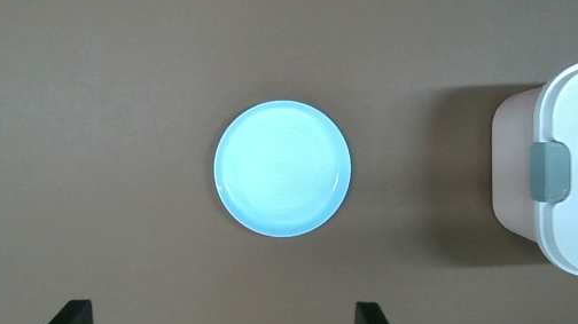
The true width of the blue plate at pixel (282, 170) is 188mm.
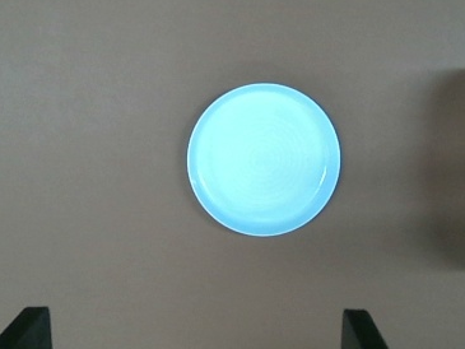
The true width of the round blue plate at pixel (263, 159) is 187mm.
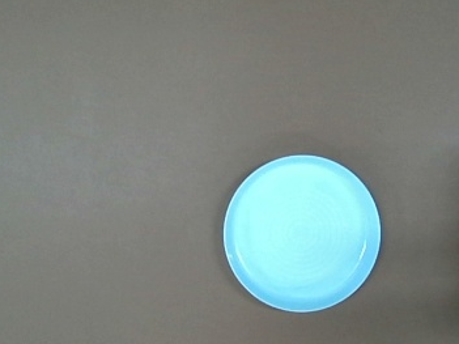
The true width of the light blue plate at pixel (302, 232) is 187mm.
